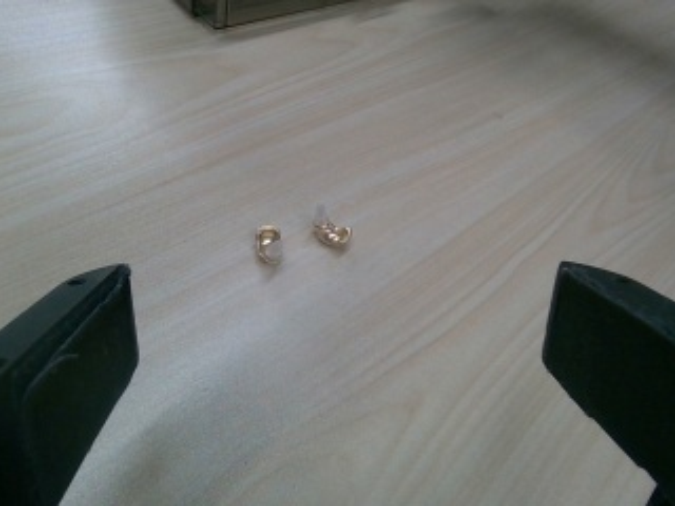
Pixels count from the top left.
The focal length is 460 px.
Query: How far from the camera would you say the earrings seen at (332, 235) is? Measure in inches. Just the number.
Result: 7.1
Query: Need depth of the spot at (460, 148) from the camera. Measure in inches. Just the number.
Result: 9.5
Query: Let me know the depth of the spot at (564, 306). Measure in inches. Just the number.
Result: 3.6
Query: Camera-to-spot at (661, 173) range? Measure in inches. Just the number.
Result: 11.0
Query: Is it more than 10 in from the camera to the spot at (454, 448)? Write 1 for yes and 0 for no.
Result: 0
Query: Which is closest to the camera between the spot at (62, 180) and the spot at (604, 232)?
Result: spot at (62, 180)
